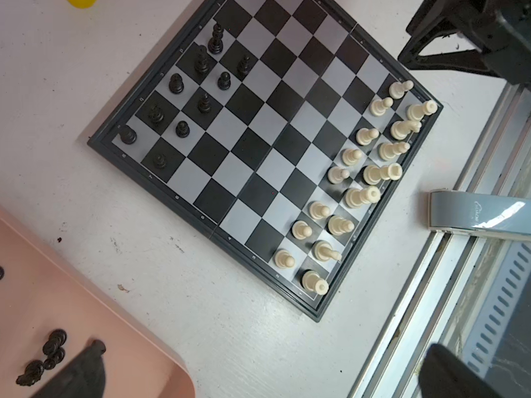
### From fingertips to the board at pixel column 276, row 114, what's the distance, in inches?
9.5

